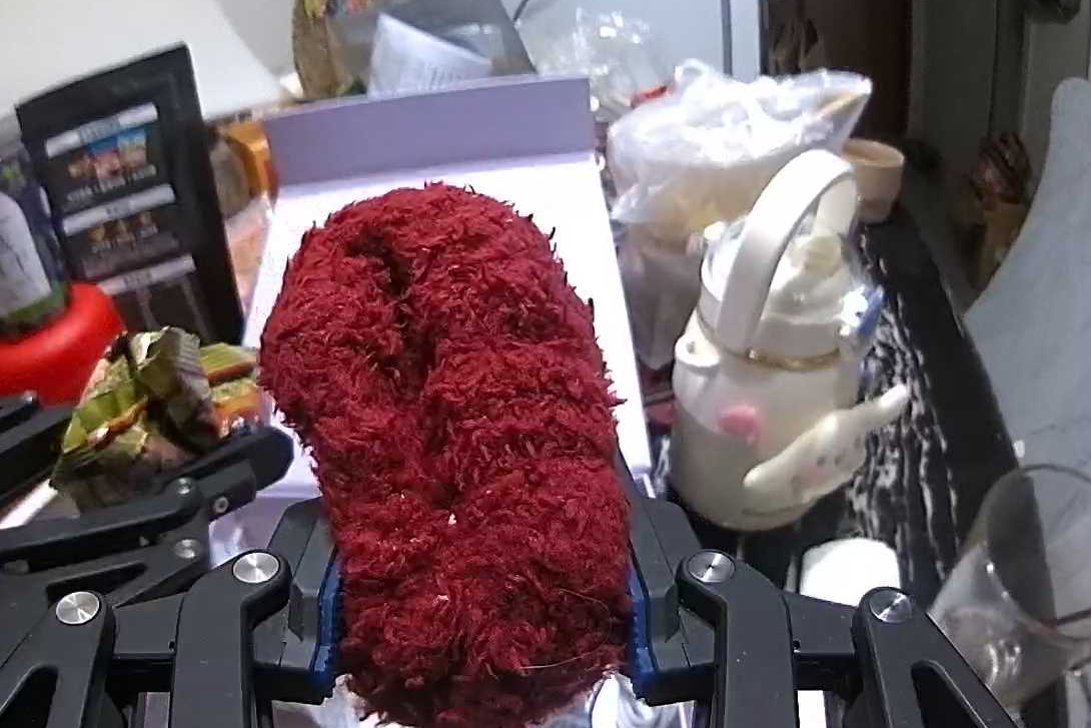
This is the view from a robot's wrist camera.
Please report the distance between the lens and the white teapot. Answer: 245mm.
Width across the fluffy red slipper, please. Answer: 46mm.
Give me the depth of the fluffy red slipper. Answer: 101mm.
